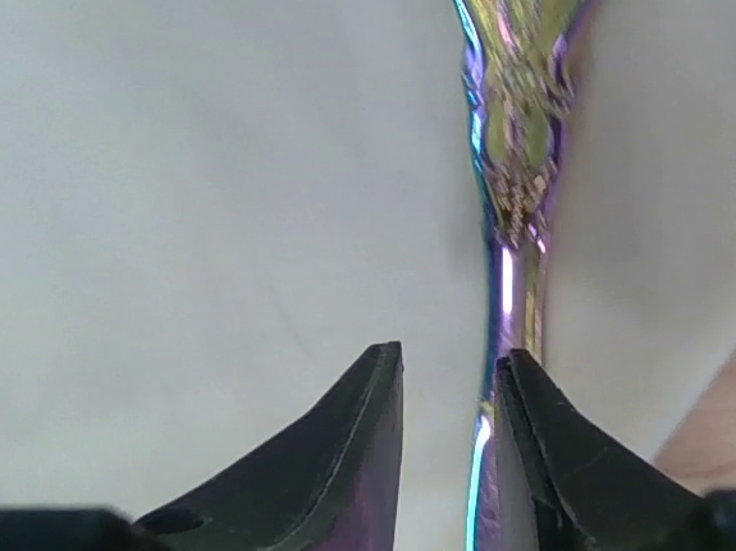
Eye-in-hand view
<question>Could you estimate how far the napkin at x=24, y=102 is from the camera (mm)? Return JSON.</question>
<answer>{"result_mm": 182}</answer>
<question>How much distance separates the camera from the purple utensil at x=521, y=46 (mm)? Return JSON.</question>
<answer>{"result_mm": 141}</answer>
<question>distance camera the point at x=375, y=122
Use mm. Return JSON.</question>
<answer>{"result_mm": 160}</answer>
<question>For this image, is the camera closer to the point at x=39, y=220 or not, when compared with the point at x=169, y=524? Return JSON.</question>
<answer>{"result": false}</answer>
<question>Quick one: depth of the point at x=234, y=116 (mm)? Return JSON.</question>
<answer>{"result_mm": 168}</answer>
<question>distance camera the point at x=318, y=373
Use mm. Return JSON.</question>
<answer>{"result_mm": 197}</answer>
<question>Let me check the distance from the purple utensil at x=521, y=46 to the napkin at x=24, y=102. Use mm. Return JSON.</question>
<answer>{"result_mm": 107}</answer>
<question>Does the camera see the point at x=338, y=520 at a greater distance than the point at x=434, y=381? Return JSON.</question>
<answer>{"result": false}</answer>
